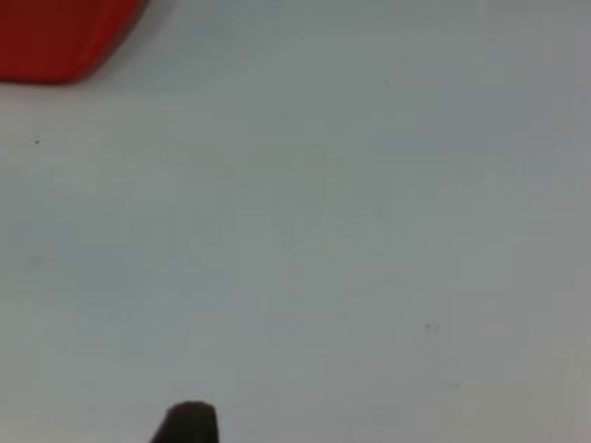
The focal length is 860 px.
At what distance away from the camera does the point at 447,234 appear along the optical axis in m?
0.508

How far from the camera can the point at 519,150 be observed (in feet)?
1.815

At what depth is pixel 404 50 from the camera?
618 mm

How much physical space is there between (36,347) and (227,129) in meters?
0.193

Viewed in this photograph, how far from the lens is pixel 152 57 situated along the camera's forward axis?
0.612 metres

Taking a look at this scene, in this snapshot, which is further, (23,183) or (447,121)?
(447,121)

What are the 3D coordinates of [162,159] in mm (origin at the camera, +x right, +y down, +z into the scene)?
(-85, -40, 546)

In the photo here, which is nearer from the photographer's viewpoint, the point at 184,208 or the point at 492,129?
the point at 184,208

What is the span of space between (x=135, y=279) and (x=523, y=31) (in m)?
0.339

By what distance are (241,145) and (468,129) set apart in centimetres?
14.7

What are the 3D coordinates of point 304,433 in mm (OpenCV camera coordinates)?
(4, 104, 425)

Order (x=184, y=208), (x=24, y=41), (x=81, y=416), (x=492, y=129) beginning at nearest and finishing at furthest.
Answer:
(x=81, y=416), (x=184, y=208), (x=492, y=129), (x=24, y=41)

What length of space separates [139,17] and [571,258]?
35.3 centimetres

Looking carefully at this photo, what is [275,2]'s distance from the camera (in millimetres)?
655

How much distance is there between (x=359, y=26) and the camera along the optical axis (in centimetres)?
63.6

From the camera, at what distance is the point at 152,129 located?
564mm

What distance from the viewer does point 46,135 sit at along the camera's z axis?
0.559 metres

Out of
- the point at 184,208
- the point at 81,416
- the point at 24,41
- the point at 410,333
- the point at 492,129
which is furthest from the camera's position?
the point at 24,41

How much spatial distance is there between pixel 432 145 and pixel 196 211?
0.520 feet

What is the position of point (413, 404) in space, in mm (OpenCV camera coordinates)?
(59, 92, 436)

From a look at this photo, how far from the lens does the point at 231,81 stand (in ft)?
1.954

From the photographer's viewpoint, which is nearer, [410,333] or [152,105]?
[410,333]

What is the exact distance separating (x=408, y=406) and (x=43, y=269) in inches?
8.55
